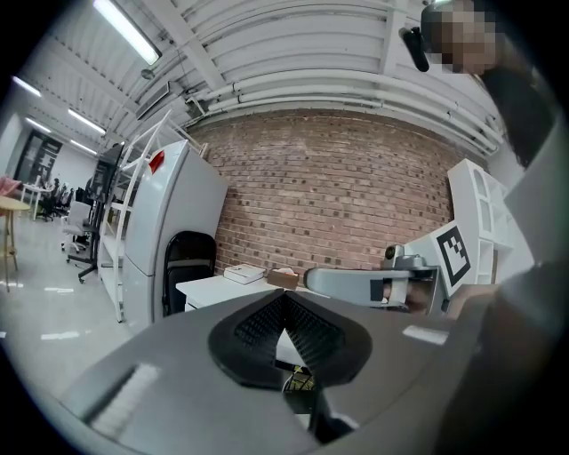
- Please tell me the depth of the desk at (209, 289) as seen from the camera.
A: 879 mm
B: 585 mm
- B
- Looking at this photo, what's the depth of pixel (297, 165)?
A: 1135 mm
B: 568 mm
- A
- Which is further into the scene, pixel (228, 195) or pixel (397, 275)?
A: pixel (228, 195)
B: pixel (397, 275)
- A
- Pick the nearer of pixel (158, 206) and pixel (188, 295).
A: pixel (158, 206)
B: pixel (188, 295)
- B
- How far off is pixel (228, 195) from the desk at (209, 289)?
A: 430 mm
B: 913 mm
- B
